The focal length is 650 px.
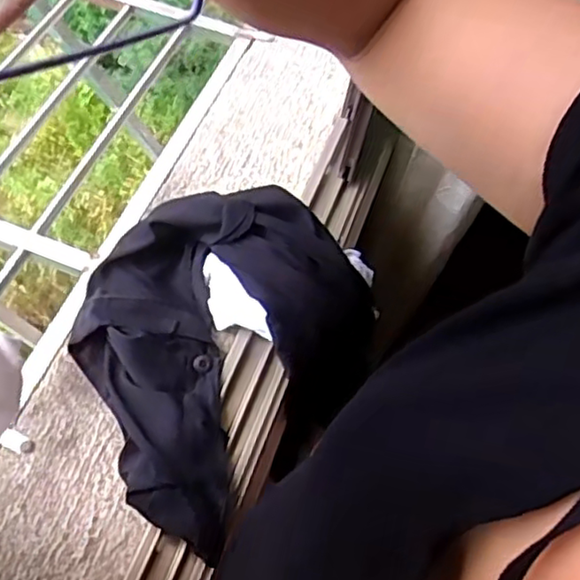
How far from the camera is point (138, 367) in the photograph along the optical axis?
703mm

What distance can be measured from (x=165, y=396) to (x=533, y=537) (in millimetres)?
519

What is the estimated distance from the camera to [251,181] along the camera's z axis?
0.898m

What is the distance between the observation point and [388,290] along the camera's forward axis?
1017 millimetres

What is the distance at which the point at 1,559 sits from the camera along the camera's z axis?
639mm

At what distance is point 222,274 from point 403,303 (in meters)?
0.384

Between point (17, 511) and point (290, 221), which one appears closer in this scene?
point (17, 511)

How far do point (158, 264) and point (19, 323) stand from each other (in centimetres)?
40.6

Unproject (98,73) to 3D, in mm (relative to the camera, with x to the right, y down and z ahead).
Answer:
(-340, -386, 1141)

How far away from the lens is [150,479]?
24.76 inches

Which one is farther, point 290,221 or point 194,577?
point 290,221

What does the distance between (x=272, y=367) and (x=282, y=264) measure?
11.5 centimetres

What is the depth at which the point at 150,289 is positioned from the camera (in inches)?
30.41

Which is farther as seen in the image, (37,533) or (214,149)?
(214,149)

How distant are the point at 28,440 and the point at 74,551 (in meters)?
0.130

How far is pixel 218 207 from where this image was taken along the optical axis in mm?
753

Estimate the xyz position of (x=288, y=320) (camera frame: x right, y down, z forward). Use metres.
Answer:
(-0.002, 0.033, 0.715)

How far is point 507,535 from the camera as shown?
0.213 m

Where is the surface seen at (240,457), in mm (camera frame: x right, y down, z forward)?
(-52, 174, 677)

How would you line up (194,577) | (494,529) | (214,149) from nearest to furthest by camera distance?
(494,529), (194,577), (214,149)

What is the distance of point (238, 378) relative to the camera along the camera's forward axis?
72.3 cm

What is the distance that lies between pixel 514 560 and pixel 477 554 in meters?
0.015

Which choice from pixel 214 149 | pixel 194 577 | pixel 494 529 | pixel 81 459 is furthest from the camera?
pixel 214 149
